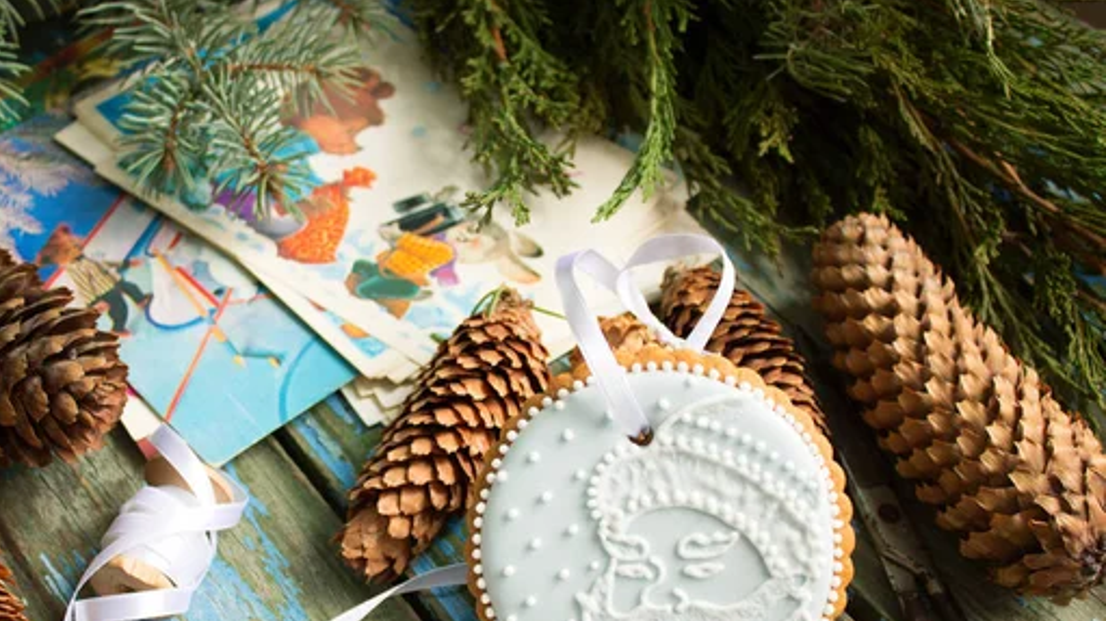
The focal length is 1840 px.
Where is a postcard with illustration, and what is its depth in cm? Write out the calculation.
Pixel: (412, 213)
Edge pixels: (100, 169), (693, 226)
Apparent size = √((693 − 100)² + (226 − 169)²) = 596 px
Actual size ≈ 15.9 cm
Distance = focal length × actual size / apparent size = 1840 × 15.9 / 596 = 49.1 cm
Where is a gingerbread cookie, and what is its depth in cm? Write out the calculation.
Pixel: (663, 546)
Edge pixels: (477, 606), (840, 485)
Apparent size = √((840 − 477)² + (606 − 485)²) = 383 px
Actual size ≈ 8.4 cm
Distance = focal length × actual size / apparent size = 1840 × 8.4 / 383 = 40.4 cm
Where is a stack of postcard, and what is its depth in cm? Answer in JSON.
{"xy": [282, 269], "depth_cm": 48.4}
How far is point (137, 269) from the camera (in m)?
0.48
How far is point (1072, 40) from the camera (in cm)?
45.9
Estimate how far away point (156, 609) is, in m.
0.42
